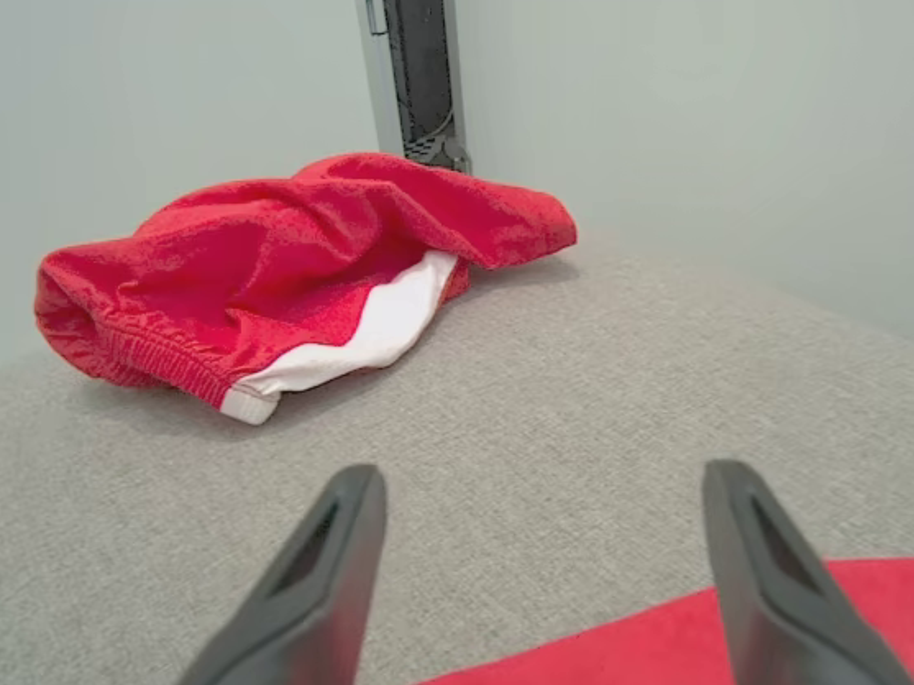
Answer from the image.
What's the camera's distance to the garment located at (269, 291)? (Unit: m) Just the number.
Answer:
0.402
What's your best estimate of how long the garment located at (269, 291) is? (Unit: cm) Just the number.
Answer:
23.6
